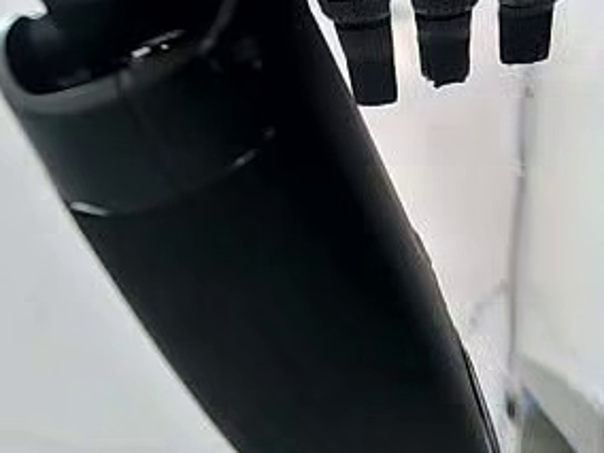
the surface at [277, 366] depth value: 7.8 centimetres
measured depth of the surface at [479, 411]: 10.2 centimetres
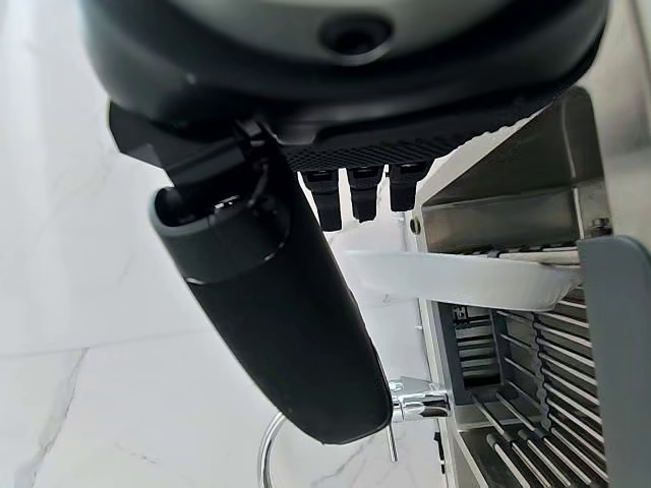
the surface at [366, 84] depth value: 4.8 centimetres
measured depth of the surface at [429, 237]: 40.8 centimetres
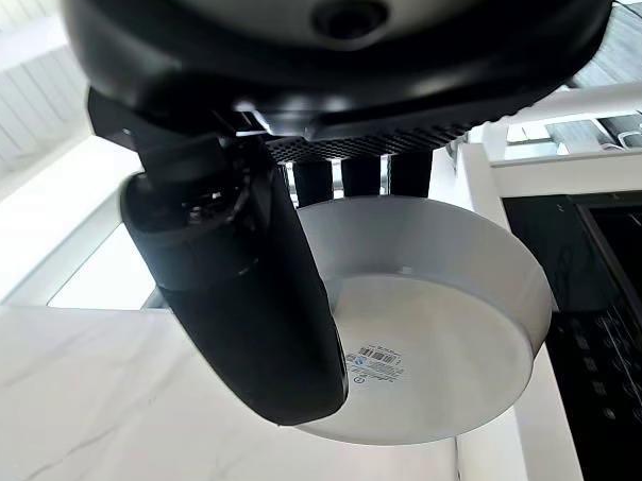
the surface at [396, 145] depth value: 7.8 centimetres
measured depth of the surface at [431, 387]: 12.3 centimetres
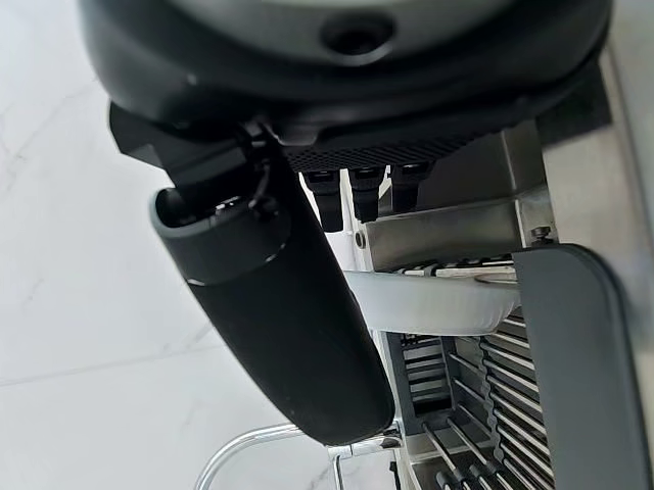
the surface at [98, 464] depth value: 50.9 centimetres
measured depth of the surface at [255, 296]: 6.1 centimetres
